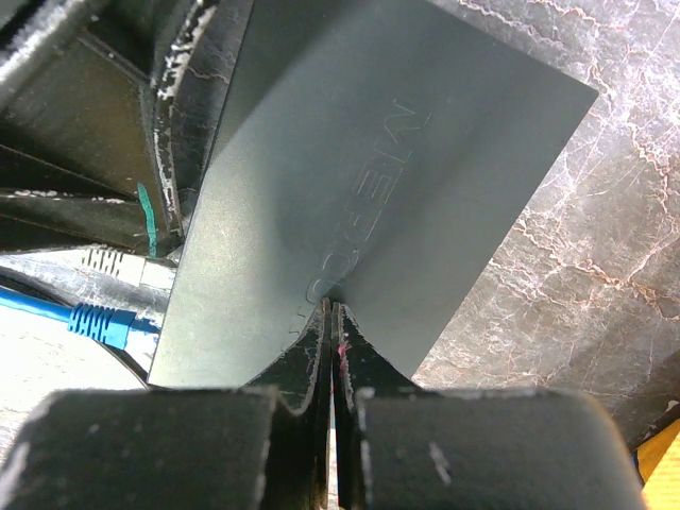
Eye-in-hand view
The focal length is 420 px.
How much further from the camera does the surface at <287, 23> appear to be than the surface at <84, 39>? Reply in plain English.
Answer:
by 0.045 m
Camera distance of the blue plug seen at <101, 319>? Reply in plain English.
Answer:
Roughly 0.160 m.
Can you tell me which is farther away, the surface at <156, 51> or the surface at <458, 234>? Reply in plain English.
Answer:
The surface at <458, 234> is farther.
In this picture, how far from the camera is the surface at <442, 125>? Reply in plain English.
Answer:
Approximately 0.127 m.
Distance of the surface at <241, 244> from the lens? Reply in plain English.
Answer:
Looks like 0.138 m.
